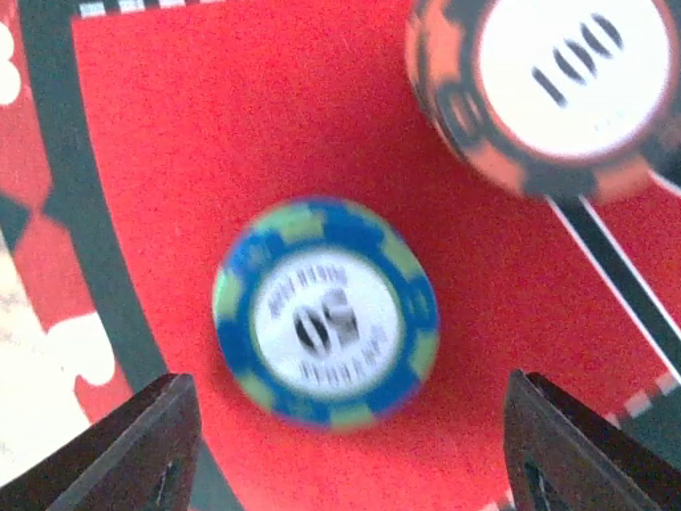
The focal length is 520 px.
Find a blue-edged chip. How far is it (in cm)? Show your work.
Pixel: (325, 316)
Edges: (264, 213), (383, 416)
Span in the image = sqrt((383 - 264)^2 + (416 - 213)^2) = 235 px
Real span ≈ 4.3 cm
Depth = focal length * real span / span in the image = 520 * 4.3 / 235 = 9.5 cm
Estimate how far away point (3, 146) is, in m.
0.102
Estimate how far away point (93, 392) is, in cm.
10.8
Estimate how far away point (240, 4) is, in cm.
9.6
